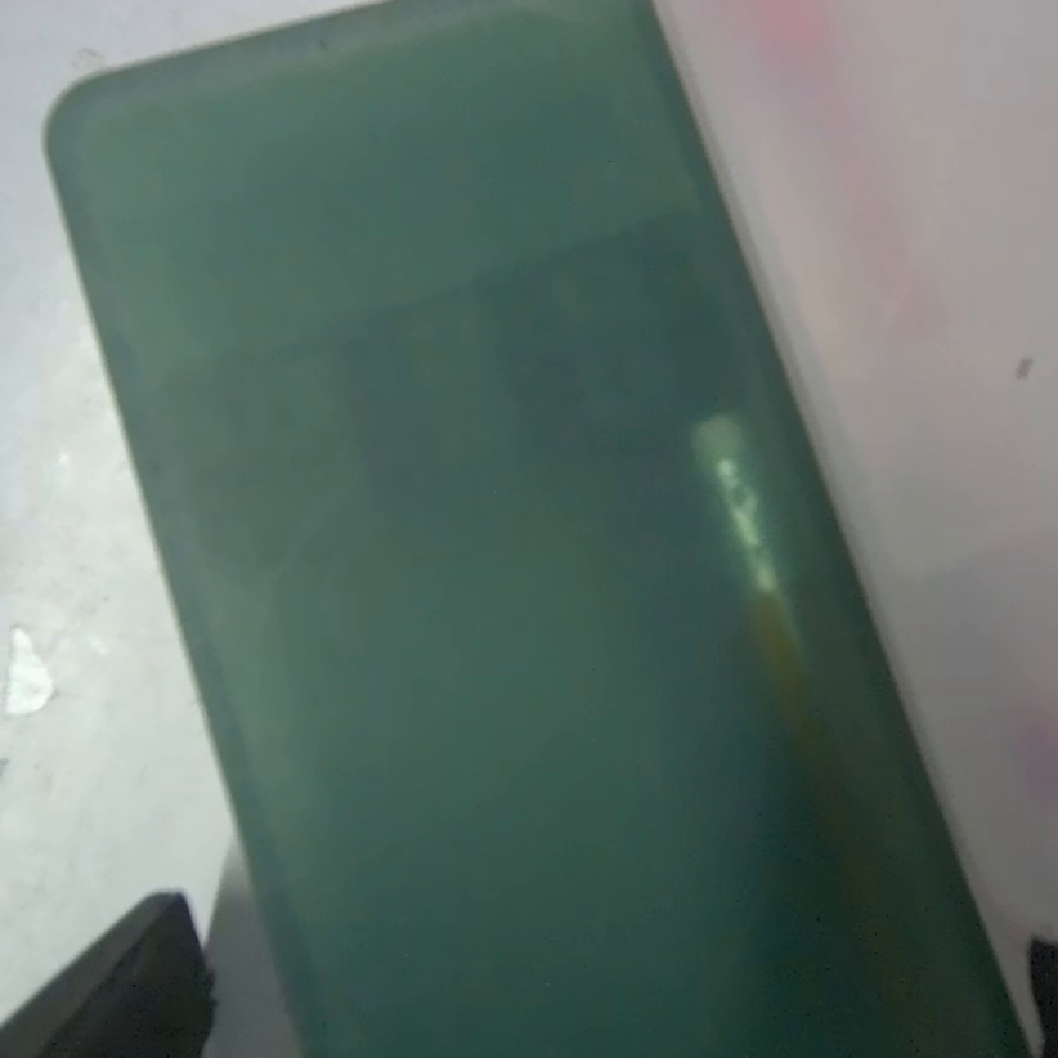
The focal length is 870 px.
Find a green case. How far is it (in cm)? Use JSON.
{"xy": [646, 987], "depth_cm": 10.1}
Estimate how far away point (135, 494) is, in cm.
10.9
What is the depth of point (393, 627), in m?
0.103
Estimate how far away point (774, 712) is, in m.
0.108
